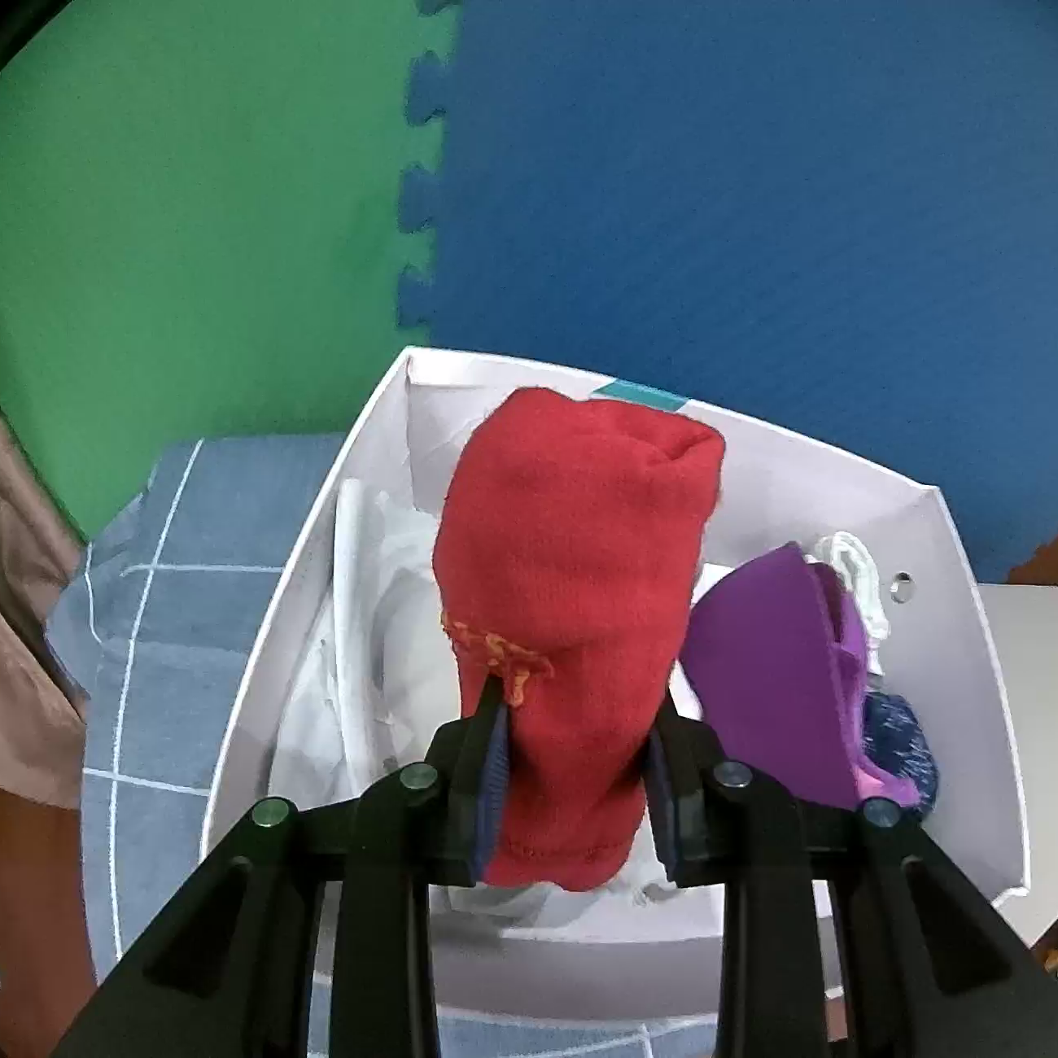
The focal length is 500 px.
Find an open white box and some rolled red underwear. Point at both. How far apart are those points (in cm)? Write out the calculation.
Open white box: pixel (980, 676), depth ≈ 18.0 cm
Rolled red underwear: pixel (581, 619), depth ≈ 8.5 cm
Difference in the image plane ≈ 20.2 cm
Depth difference = 18.0 − 8.5 = 9.5 cm
Distance = √(difference in the image plane² + depth difference²) = √(20.2² + 9.5²) = 22.3 cm
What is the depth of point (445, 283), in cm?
29.3
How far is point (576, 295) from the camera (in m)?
0.31
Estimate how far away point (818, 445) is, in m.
0.23
